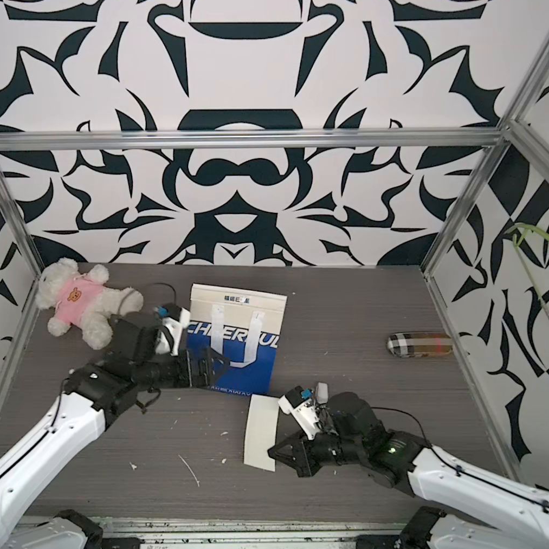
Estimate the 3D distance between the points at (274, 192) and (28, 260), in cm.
72.6
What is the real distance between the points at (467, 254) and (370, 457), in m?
0.730
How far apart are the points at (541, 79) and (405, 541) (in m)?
0.933
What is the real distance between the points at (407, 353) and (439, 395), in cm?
15.0
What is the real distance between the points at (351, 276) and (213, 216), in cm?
46.5
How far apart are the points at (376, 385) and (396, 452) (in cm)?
39.3
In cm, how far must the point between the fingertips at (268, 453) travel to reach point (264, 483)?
9.9
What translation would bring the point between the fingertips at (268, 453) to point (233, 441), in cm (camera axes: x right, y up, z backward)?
-6.3, -1.5, -11.6
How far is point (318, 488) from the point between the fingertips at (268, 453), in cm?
14.8
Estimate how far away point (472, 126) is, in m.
0.946
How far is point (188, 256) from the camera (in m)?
1.239
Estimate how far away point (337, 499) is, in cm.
82.4
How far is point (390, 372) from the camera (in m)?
1.025
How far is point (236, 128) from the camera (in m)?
0.942
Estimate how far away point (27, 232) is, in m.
1.152
